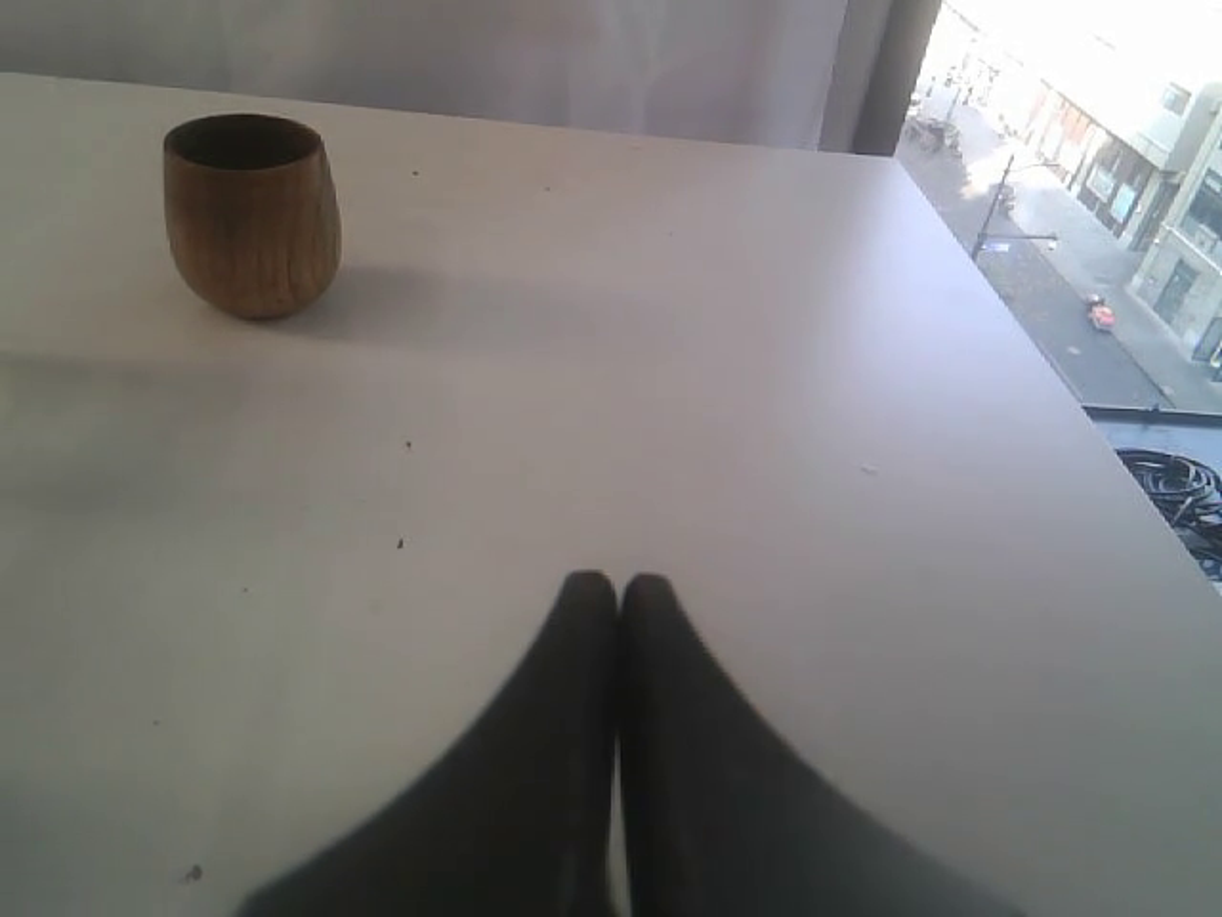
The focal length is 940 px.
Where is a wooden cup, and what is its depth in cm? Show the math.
Location: (252, 213)
Opposite edges: (248, 115), (257, 319)
Size in pixels = sqrt((257 - 248)^2 + (319 - 115)^2) = 204 px
Real size ≈ 9.7 cm
Distance = focal length * real size / size in pixels = 940 * 9.7 / 204 = 44.7 cm
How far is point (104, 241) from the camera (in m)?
0.502
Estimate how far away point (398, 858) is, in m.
0.060
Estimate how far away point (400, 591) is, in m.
0.325
